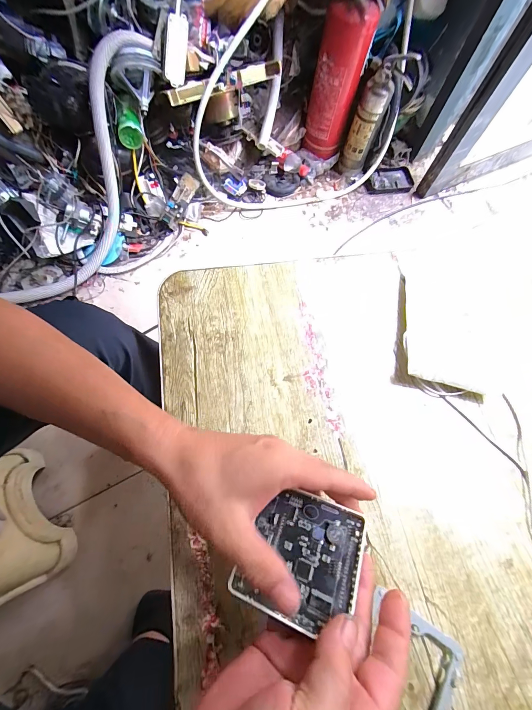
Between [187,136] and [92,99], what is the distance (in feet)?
0.96

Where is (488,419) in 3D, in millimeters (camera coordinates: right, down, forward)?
(261, 75, 375)

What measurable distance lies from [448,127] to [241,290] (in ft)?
4.17

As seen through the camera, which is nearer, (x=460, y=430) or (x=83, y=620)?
(x=460, y=430)

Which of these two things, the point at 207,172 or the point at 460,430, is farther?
the point at 207,172

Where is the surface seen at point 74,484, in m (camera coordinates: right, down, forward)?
(-0.466, 0.311, 0.713)

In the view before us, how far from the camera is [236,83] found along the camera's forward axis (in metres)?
0.83

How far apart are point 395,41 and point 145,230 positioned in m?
0.97

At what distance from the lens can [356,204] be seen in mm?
1121

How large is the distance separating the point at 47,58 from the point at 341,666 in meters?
1.28

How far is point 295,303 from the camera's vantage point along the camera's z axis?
1.326 feet

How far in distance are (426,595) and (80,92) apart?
121.0 centimetres

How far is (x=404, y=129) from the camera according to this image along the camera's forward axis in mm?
1229

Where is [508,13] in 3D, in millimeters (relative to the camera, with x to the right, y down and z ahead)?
(667, -947, 846)

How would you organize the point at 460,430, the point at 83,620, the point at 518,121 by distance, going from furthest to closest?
the point at 518,121 > the point at 83,620 > the point at 460,430

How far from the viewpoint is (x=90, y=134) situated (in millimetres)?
815

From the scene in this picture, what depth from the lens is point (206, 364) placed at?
360 mm

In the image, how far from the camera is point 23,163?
0.80 metres

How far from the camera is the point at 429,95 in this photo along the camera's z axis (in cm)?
106.7

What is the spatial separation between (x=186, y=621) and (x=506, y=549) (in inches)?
12.52

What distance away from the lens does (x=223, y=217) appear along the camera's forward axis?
3.432 ft

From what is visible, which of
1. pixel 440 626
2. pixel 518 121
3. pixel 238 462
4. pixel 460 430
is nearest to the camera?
pixel 238 462
